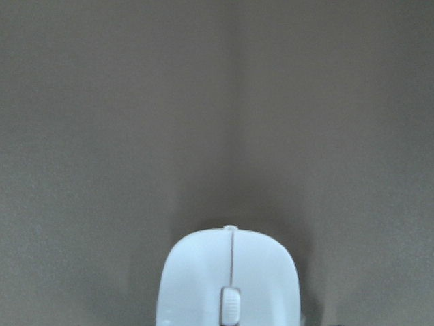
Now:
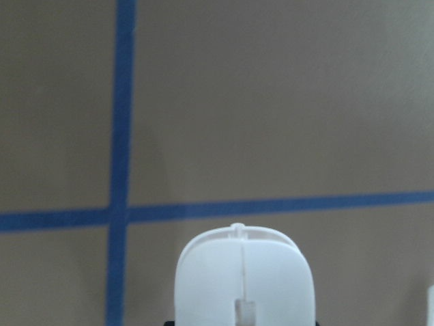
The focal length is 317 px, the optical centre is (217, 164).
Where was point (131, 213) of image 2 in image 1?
out of view
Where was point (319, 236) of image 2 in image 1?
out of view
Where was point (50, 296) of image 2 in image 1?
out of view
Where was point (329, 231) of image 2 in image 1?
out of view
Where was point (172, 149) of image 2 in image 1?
out of view
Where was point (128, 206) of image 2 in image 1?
out of view
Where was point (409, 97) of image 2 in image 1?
out of view
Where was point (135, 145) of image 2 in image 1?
out of view
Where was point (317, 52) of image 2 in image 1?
out of view
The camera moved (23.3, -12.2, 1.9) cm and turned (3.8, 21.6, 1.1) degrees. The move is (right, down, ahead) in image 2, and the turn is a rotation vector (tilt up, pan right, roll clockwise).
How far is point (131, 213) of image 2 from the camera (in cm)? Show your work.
Match in image 1: out of view, so can't triangulate
Depth by eye: about 18.2 cm
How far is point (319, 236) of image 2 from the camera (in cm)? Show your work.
Match in image 1: out of view, so can't triangulate
Depth by eye: about 23.5 cm
